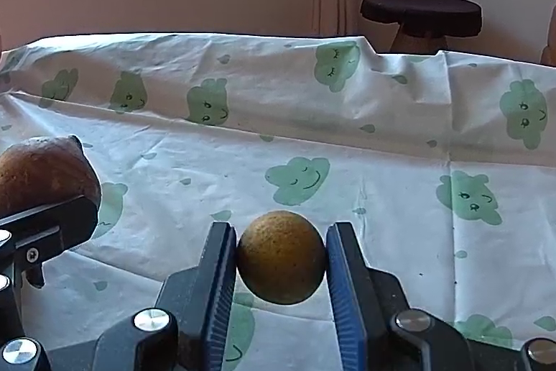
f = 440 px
<question>Would the small yellow-brown round fruit at [281, 257] make it through a 2 in-wide passage? (Y/N)</question>
<answer>Y</answer>
<question>I want to know how far the dark stool at [429, 16] is from the camera. Round it.</question>
<answer>I'd say 73 in.</answer>
<question>For this image, determine the depth of the small yellow-brown round fruit at [281, 257]. Round it.</question>
<answer>Looks like 4 in.</answer>
